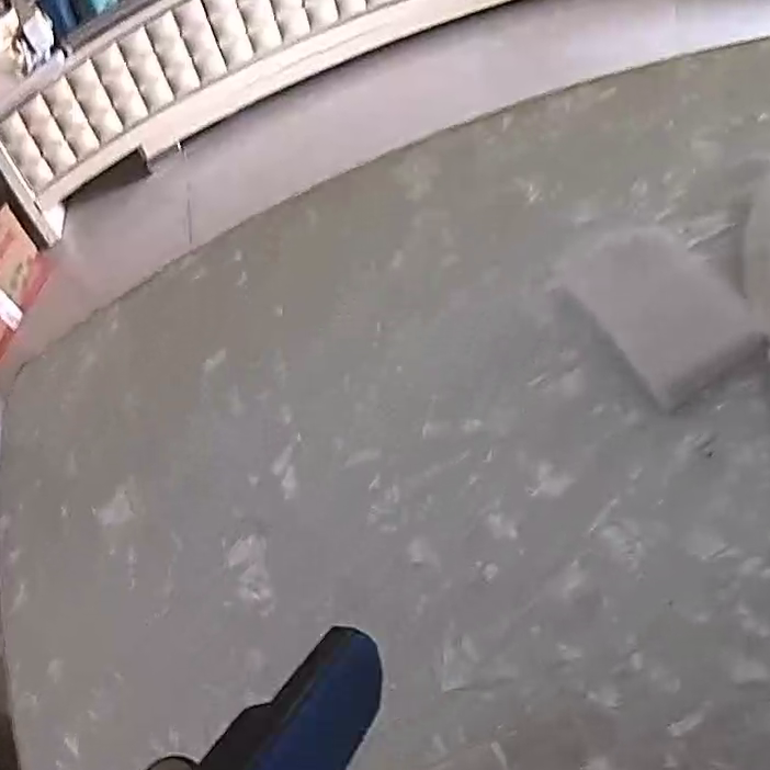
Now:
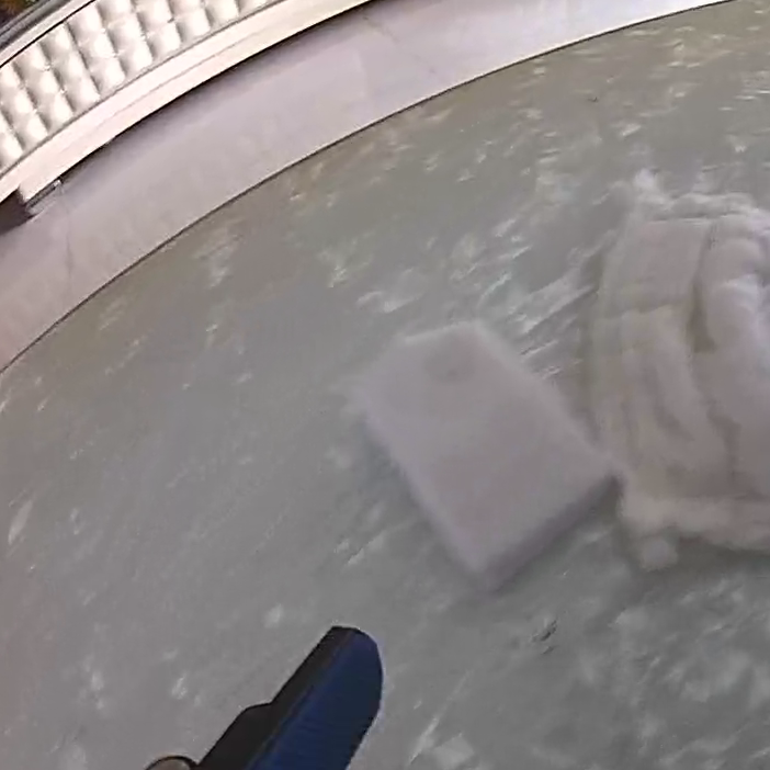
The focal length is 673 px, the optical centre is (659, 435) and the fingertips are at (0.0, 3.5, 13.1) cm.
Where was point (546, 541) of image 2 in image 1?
[713, 374]
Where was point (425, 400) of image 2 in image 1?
[615, 278]
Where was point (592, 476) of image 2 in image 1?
[749, 331]
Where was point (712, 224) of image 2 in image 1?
out of view
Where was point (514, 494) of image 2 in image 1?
[690, 338]
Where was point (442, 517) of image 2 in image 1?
[630, 354]
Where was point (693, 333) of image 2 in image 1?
out of view
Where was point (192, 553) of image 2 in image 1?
[398, 382]
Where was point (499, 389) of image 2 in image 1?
[676, 271]
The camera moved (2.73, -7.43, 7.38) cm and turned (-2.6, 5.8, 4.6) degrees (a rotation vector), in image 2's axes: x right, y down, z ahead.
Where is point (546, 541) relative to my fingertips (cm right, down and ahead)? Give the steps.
Same point in image 1: (713, 374)
Lens distortion: small
Corrected for the turn = (713, 374) rotated by (2.6, -5.8, -4.6) degrees = (639, 342)
Disparity in y = 342 - 541 = -199 px
Pixels from centre = 342 - 435 = -93 px
Depth = (focal length * move down - pixels from centre * move ahead) / disparity = (673 * (-7.43) - (-93) * 7.38) / (-199) = (-5000.39 - (-686.34)) / (-199) = -4314.05 / (-199) = 21.7 cm
Right of the camera = (x - centre x) * depth / focal length = (546 - 659) * 21.7 / 673 = -3.6 cm
Down from the camera = (y - centre y) * depth / focal length = (541 - 435) * 21.7 / 673 = 3.4 cm
Offset = (right, down, depth) - fingertips = (-3.6, 3.4, 21.7) - (0.0, 3.5, 13.1) = (-3.6, -0.1, 8.6) cm
Is that point where the fingertips would close? no
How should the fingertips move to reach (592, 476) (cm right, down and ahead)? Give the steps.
Same point in image 1: (749, 331)
Lens distortion: small
Corrected for the turn = (749, 331) rotated by (2.6, -5.8, -4.6) degrees = (671, 296)
Disparity in y = 296 - 476 = -180 px
Pixels from centre = 296 - 435 = -139 px
Depth = (focal length * move down - pixels from centre * move ahead) / disparity = (673 * (-7.43) - (-139) * 7.38) / (-180) = (-5000.39 - (-1025.82)) / (-180) = -3974.57 / (-180) = 22.1 cm
Right of the camera = (x - centre x) * depth / focal length = (592 - 659) * 22.1 / 673 = -2.2 cm
Down from the camera = (y - centre y) * depth / focal length = (476 - 435) * 22.1 / 673 = 1.3 cm
Offset = (right, down, depth) - fingertips = (-2.2, 1.3, 22.1) - (0.0, 3.5, 13.1) = (-2.2, -2.2, 9.0) cm
Is that point where the fingertips would close? no
